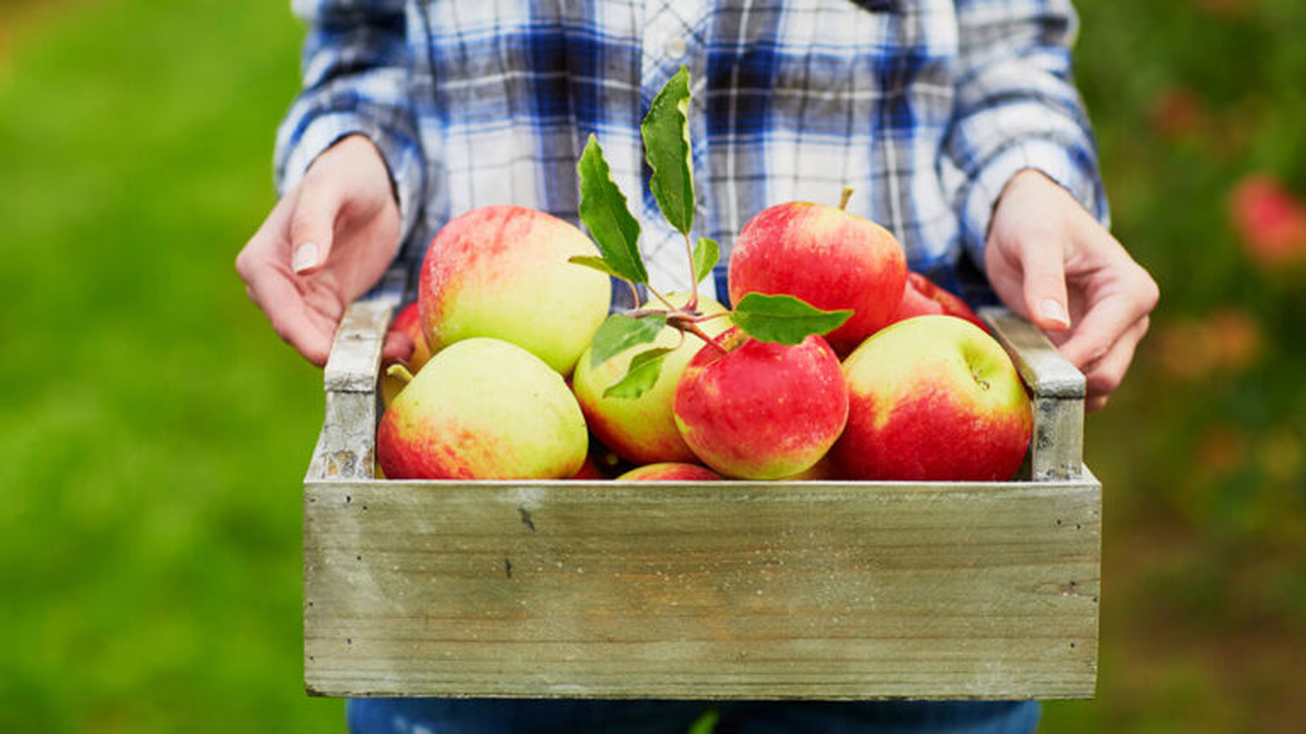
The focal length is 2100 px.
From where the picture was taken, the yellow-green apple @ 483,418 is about 84.3 cm away.
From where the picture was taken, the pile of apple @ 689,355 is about 86.9 cm away.
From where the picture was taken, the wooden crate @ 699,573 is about 81.5 cm away.
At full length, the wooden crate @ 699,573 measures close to 30.8 cm.
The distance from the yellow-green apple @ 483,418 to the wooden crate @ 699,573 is 10.8 cm.
